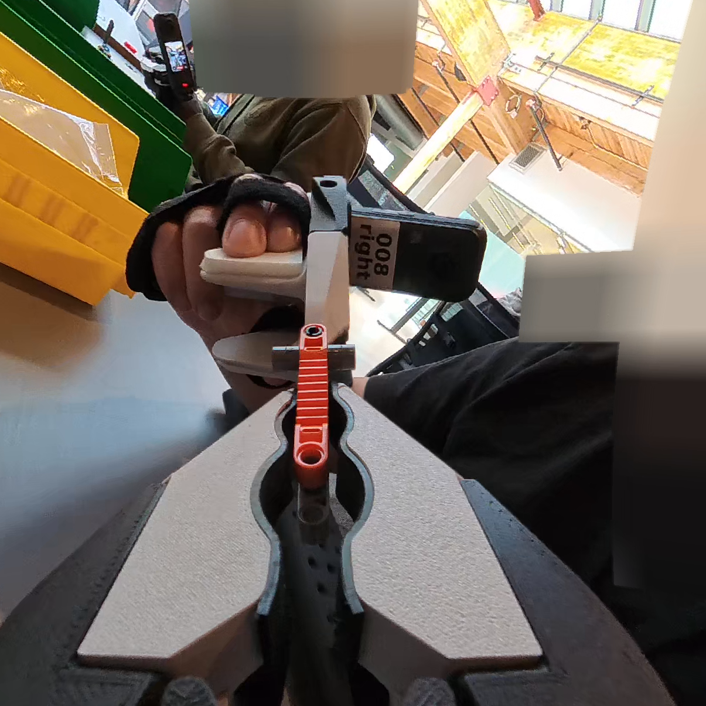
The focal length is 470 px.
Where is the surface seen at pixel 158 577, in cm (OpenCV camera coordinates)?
(-3.1, 3.6, 6.8)

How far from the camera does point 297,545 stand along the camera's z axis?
1.087ft

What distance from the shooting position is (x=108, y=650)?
56mm

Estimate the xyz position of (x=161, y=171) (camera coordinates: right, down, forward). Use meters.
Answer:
(-0.275, -0.246, 0.704)

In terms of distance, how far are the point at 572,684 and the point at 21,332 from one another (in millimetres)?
384

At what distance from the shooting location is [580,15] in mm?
5886

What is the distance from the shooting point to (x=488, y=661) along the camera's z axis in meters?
0.059

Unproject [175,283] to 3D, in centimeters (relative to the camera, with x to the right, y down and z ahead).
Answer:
(-8.9, -3.2, 23.6)

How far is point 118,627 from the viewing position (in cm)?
6.0

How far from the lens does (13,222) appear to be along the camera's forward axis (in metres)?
0.355

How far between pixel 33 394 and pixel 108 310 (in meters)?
0.156

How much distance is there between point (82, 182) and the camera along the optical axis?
13.96 inches

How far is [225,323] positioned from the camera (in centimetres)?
24.6

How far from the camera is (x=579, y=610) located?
0.219 ft
